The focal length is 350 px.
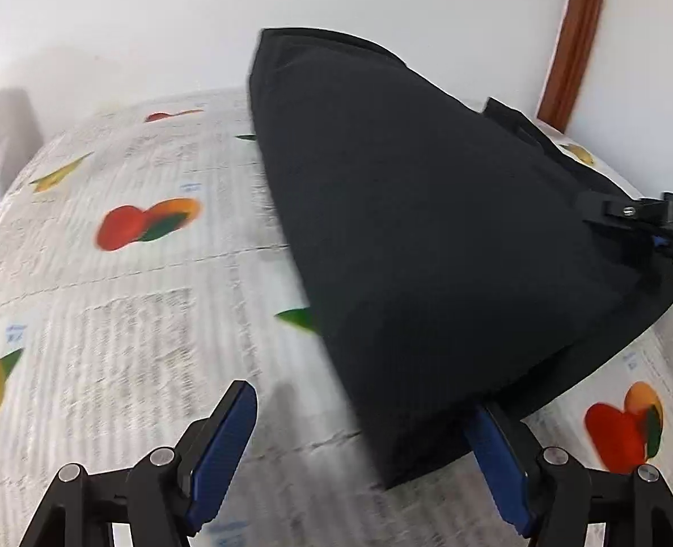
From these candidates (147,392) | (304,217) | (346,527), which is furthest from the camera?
(304,217)

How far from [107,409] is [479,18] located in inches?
28.50

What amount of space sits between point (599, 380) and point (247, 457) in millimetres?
179

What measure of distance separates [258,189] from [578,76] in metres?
0.74

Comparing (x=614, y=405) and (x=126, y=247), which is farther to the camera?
(x=126, y=247)

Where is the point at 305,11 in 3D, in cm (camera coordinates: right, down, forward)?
(-5.4, -39.5, 41.6)

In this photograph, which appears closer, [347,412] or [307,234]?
[347,412]

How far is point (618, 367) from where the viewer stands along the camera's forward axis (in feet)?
0.49

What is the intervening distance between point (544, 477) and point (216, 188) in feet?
0.85

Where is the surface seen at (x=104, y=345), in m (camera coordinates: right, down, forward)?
(-0.117, 0.034, 0.144)

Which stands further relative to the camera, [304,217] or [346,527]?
[304,217]

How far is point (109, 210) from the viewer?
22.7cm

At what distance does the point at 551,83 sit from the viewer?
0.58 meters

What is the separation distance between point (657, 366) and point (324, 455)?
0.708 ft

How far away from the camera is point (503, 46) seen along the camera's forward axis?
519 mm

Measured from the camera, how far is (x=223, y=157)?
0.951ft

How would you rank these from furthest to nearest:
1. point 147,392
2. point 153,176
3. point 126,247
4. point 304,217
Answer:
point 153,176 > point 126,247 > point 304,217 > point 147,392

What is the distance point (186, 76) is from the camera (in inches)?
16.96

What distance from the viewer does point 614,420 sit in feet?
0.41

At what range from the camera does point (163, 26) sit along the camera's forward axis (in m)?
0.36

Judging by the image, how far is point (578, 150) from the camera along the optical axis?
46.2 cm

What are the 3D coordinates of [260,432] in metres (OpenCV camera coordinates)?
(-0.030, 0.060, 0.121)

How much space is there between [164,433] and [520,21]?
79.3 cm
